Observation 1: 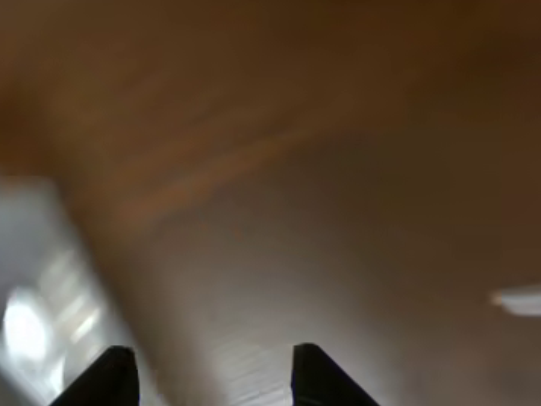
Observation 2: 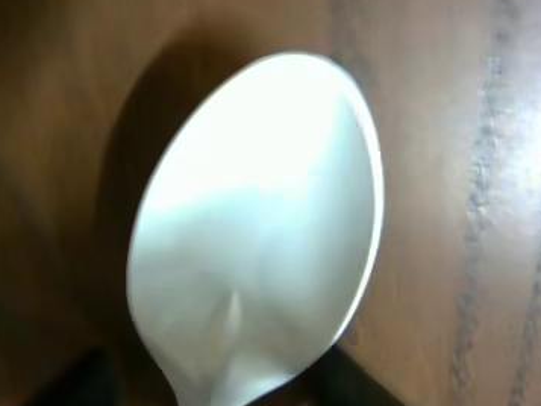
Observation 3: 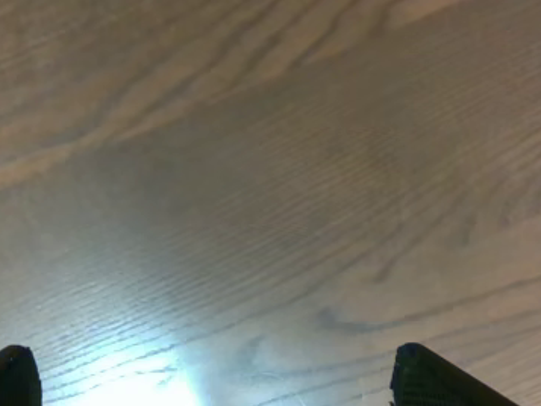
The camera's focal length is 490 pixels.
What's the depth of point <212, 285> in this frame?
Roughly 37.7 centimeters
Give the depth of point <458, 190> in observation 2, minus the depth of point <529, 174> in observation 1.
-24.2 centimeters
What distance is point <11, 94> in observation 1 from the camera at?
Roughly 32.3 centimeters
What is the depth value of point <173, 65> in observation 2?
Roughly 7.5 centimeters
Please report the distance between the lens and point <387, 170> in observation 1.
Roughly 32.6 centimeters
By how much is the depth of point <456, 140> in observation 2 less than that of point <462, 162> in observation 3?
32.5 centimeters
